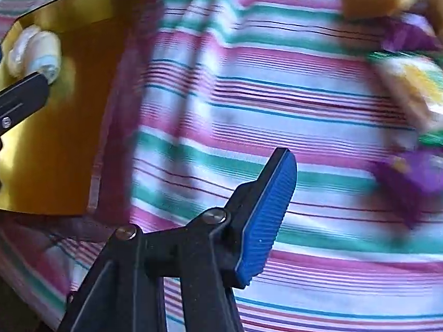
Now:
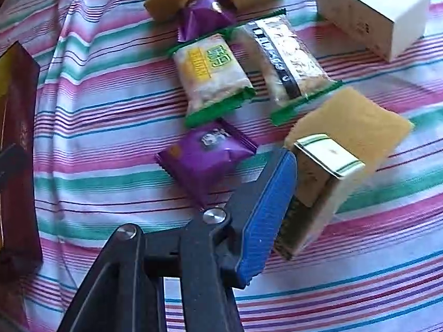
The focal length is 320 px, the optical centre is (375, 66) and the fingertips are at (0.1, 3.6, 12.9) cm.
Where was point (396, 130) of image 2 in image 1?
out of view
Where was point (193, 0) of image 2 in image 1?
[402, 13]
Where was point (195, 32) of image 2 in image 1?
[401, 46]
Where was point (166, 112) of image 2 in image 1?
[365, 117]
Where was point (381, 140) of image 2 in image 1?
out of view
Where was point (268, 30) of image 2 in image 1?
out of view
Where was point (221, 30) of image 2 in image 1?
[427, 53]
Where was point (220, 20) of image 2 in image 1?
[425, 42]
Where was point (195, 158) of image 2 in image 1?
[426, 177]
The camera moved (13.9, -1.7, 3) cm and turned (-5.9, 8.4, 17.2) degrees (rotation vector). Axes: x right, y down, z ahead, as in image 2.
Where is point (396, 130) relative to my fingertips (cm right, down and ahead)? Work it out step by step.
In image 1: out of view, so can't triangulate
Depth ≈ 20.2 cm
Right of the camera = (x − centre x) × depth ÷ focal length = (396 − 375) × 20.2 ÷ 320 = 1.3 cm
Down from the camera = (y − centre y) × depth ÷ focal length = (130 − 66) × 20.2 ÷ 320 = 4.0 cm
From the fingertips = (right, down, depth) − fingertips = (1.3, 4.0, 20.2) − (0.1, 3.6, 12.9) = (1.2, 0.4, 7.3) cm
Would closing now pinch that exact spot? no
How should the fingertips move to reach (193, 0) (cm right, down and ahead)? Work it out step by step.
In image 1: (402, 13)
Lens distortion: too large to triangulate
Depth ≈ 27.0 cm
Right of the camera ≈ -17.6 cm
Down from the camera ≈ -6.4 cm
From the fingertips = (right, down, depth) − fingertips = (-17.6, -6.4, 27.0) − (0.1, 3.6, 12.9) = (-17.7, -10.0, 14.1) cm
Would closing now pinch that exact spot? no
